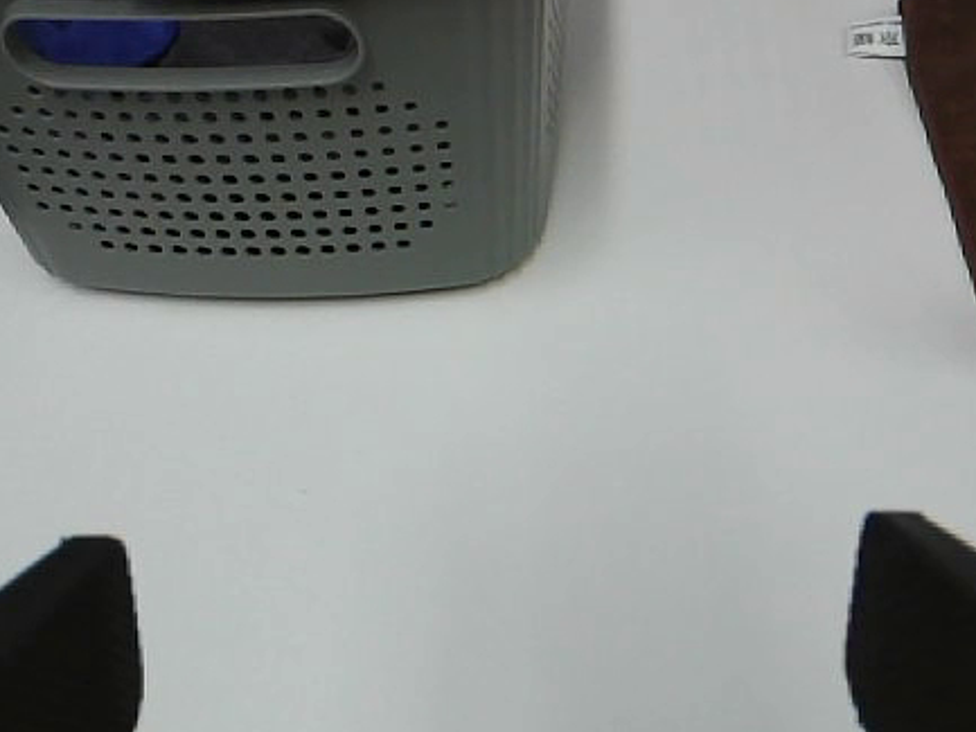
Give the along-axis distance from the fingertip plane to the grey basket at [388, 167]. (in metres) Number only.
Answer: 0.308
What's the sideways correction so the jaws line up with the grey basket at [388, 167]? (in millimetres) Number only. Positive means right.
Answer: -31
